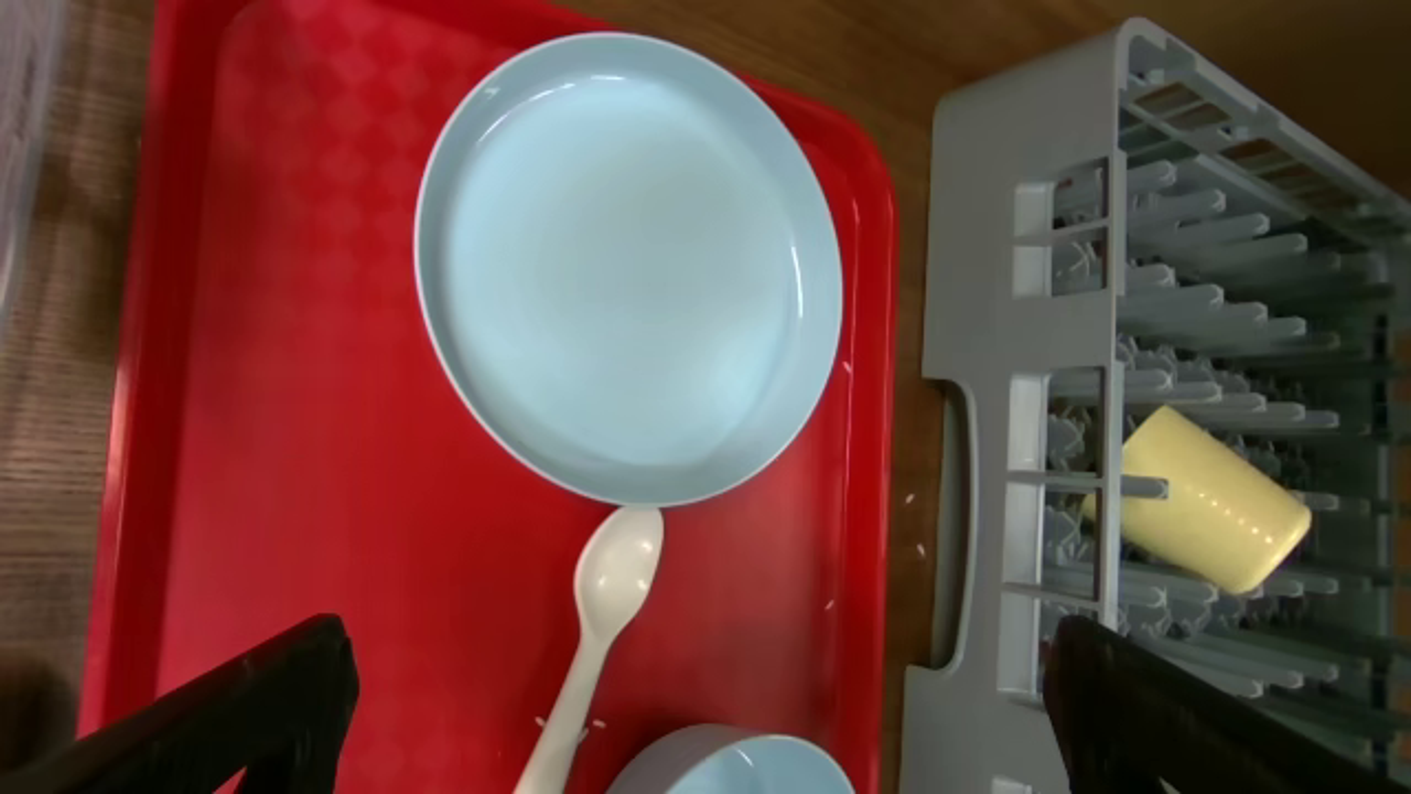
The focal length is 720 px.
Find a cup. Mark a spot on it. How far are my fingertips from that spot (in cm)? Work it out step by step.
Where the fingertips would meet: pixel (699, 652), depth ≈ 9.5 cm
Cup: pixel (1226, 526), depth ≈ 34.3 cm
Forward = object depth - fingertip depth = 34.3 - 9.5 = 24.8 cm
Right of the fingertips ≈ 25.3 cm
Down from the fingertips ≈ 2.8 cm
Total distance = √(forward² + right² + down²) = √(24.8² + 25.3² + 2.8²) = 35.5 cm
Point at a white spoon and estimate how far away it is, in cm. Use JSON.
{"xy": [620, 559], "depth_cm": 27.9}
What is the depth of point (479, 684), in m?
0.26
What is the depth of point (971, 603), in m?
0.34
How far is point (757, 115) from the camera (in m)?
0.31
